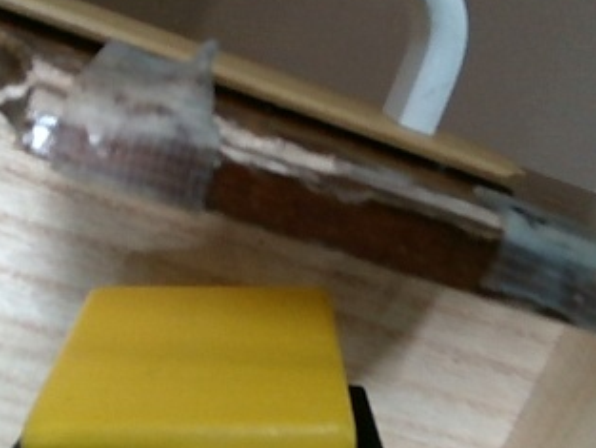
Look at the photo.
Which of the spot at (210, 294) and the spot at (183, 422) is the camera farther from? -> spot at (210, 294)
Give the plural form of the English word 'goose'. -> Geese
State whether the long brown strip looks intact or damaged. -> It looks damaged, with a torn or splintered pale edge.
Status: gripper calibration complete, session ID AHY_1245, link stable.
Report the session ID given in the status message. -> AHY_1245
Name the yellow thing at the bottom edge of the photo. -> Probably part of the gripper
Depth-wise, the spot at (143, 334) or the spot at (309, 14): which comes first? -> spot at (143, 334)
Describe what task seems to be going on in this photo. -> A gripper seems to be held over a wooden surface near a taped brown strip, but the exact task isn't clear.
